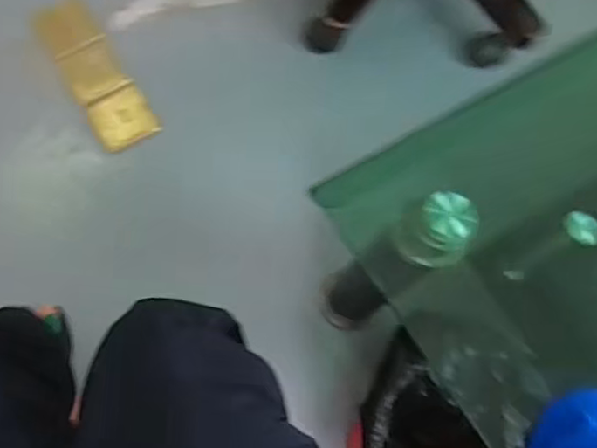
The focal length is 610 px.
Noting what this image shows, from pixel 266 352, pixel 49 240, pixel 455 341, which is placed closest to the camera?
pixel 455 341

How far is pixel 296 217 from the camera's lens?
1.30 meters

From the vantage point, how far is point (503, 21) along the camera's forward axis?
1.34 meters

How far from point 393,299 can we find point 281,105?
1.774 feet

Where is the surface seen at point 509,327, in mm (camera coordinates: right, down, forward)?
(277, 146, 905)

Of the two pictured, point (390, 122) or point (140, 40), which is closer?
point (140, 40)

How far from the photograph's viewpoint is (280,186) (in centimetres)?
130.6

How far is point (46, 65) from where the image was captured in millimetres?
1107

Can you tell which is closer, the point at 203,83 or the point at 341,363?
the point at 341,363

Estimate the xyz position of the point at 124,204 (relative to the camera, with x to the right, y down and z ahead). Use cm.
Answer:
(-34.9, -4.0, 120.2)

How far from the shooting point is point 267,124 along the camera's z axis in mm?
1305

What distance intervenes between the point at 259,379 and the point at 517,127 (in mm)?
798

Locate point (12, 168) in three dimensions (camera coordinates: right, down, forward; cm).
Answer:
(-51.4, -10.4, 105.4)

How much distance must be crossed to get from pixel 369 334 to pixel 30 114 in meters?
0.72

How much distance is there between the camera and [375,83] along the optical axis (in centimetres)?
131.4

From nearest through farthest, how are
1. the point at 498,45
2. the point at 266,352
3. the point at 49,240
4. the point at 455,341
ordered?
1. the point at 455,341
2. the point at 49,240
3. the point at 266,352
4. the point at 498,45

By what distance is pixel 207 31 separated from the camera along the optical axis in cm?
126.4

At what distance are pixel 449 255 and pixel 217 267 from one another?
22.86 inches

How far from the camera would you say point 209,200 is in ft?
4.19

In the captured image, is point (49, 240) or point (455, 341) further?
point (49, 240)

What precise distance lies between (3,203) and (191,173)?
1.254ft

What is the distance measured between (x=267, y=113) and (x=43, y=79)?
1.459ft

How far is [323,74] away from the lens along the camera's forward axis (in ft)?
4.27
